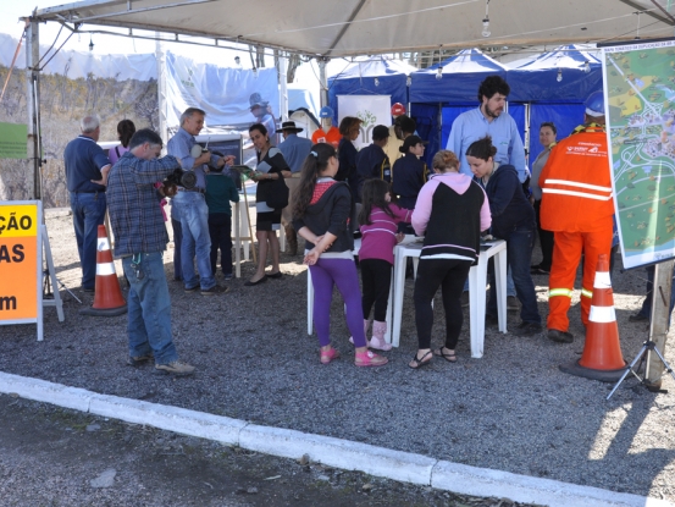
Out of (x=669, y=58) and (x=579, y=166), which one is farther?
(x=579, y=166)

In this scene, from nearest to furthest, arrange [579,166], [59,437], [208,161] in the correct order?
1. [59,437]
2. [579,166]
3. [208,161]

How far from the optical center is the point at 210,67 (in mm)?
19543

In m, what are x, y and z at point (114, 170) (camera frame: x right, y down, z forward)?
(-1.65, -0.61, 4.95)

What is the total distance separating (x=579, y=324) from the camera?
6.51 meters

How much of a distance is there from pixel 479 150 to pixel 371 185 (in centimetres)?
94

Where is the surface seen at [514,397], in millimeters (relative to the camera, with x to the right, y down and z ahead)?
(1231, 1002, 4733)

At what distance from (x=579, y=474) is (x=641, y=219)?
5.79 ft

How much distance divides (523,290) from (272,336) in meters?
2.33

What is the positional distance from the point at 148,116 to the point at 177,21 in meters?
9.00

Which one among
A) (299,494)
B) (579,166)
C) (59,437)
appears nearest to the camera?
(299,494)

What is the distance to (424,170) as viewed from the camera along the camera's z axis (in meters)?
7.60

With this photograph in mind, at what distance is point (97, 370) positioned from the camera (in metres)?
5.39

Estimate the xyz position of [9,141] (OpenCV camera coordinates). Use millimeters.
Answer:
(-4957, -1695, 10089)

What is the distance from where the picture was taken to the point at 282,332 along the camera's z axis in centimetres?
639

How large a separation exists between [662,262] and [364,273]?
2.31 m

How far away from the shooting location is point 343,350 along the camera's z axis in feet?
19.3

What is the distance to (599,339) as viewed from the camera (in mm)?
5142

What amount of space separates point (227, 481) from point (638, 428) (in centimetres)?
253

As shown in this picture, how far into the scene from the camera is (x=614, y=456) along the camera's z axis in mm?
3862

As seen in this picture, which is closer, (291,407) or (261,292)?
(291,407)

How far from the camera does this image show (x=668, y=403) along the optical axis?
4601mm

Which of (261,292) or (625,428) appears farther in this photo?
(261,292)
